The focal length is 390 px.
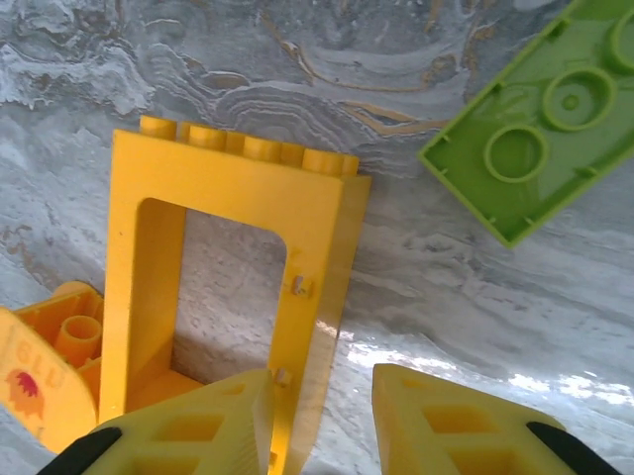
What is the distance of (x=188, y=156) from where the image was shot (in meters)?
0.093

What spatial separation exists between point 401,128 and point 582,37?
0.143 ft

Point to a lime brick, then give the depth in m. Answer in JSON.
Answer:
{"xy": [535, 148], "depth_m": 0.088}

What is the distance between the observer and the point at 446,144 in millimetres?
93

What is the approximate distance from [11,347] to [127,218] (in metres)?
0.075

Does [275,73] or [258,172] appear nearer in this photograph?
[258,172]

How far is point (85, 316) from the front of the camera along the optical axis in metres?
0.153

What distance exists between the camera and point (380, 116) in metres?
0.108

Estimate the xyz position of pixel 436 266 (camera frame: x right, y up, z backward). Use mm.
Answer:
(34, -8, -110)

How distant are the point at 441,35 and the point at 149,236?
96 mm

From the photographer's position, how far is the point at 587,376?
0.101 m

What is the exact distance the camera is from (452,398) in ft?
0.236

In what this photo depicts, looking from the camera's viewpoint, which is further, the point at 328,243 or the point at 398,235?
the point at 398,235

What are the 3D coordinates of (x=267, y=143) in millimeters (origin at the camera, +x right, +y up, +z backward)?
(-12, 22, -92)

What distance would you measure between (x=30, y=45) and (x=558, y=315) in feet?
0.666

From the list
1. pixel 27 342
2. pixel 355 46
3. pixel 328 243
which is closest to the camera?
pixel 328 243

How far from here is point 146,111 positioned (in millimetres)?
134

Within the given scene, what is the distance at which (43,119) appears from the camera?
151 millimetres
